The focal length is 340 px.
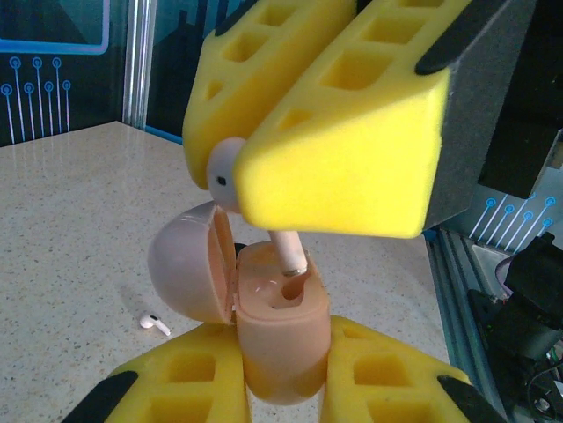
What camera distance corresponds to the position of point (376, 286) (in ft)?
1.557

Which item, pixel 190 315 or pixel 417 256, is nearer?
pixel 190 315

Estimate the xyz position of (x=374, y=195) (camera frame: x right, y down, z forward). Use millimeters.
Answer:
(17, -3, 62)

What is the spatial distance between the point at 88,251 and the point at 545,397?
0.520m

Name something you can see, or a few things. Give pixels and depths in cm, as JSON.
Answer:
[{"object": "earbud", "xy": [224, 172], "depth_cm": 6.5}, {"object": "charging case", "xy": [281, 344], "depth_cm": 6.5}, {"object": "lid", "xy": [189, 264], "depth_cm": 6.5}]

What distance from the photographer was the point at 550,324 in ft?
1.239

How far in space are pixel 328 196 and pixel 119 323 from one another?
0.319 metres

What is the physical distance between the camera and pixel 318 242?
0.536 metres

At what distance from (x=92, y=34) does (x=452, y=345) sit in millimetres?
786

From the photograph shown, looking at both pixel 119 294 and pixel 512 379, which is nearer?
pixel 119 294

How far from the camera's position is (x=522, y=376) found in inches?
14.72

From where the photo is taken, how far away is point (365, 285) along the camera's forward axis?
0.472 metres

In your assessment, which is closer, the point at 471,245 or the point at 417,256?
the point at 417,256

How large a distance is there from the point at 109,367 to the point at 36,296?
109mm

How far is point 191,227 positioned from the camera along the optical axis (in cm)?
6.8

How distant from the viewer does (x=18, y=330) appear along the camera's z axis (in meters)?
0.285

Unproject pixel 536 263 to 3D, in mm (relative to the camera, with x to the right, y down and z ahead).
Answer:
(276, 56, 367)

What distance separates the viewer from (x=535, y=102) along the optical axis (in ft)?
0.297
